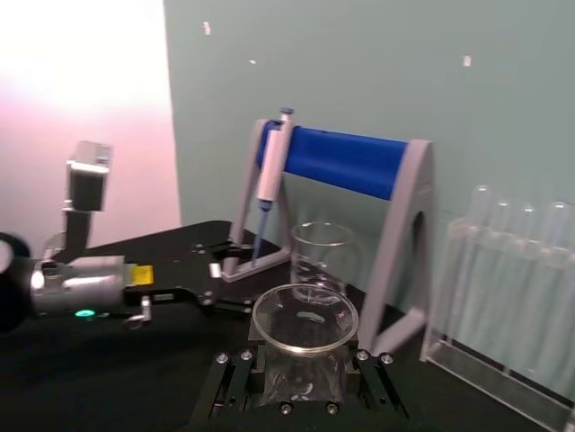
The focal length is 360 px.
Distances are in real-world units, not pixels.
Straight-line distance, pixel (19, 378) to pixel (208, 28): 74.3 cm.
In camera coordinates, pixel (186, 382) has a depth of 40.5 cm.
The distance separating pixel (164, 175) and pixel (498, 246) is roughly 93.0 cm.
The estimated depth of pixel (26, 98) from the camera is 81.8 cm.
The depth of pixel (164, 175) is 107.2 cm.
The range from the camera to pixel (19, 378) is 40.3 cm.
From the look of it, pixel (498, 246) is 36.9 cm from the camera.
